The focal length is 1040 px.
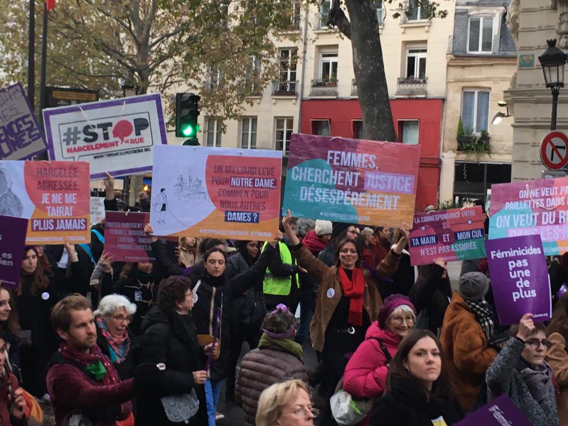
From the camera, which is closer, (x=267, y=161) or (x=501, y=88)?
(x=267, y=161)

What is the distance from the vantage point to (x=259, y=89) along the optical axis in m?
35.1

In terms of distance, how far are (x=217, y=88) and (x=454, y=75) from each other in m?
9.75

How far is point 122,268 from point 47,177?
180 centimetres

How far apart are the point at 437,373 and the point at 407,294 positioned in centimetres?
475

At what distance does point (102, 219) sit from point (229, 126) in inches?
1367

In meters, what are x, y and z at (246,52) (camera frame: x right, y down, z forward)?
(-1.10, -4.68, 30.24)

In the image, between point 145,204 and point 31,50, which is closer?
point 145,204

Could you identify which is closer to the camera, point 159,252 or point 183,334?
point 183,334

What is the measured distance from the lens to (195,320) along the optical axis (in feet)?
25.3

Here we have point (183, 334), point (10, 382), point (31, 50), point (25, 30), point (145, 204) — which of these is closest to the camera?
point (10, 382)

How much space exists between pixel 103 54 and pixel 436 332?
2630 centimetres

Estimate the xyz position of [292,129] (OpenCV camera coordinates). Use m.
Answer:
(0.34, -3.57, 44.57)

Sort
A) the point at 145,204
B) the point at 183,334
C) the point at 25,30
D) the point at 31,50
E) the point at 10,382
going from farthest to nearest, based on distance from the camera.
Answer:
the point at 25,30
the point at 31,50
the point at 145,204
the point at 183,334
the point at 10,382

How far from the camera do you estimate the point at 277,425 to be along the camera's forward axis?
4.13 meters

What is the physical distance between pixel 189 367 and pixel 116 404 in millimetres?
1190

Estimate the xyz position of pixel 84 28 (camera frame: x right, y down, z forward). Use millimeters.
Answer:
(-6162, -5712, 31897)

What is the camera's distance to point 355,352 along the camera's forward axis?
6.13 metres

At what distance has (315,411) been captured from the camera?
478 centimetres

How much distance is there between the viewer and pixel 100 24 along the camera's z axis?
3293 cm

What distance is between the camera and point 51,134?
32.2ft

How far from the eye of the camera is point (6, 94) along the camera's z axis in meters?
9.57

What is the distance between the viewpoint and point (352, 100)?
42.4 meters
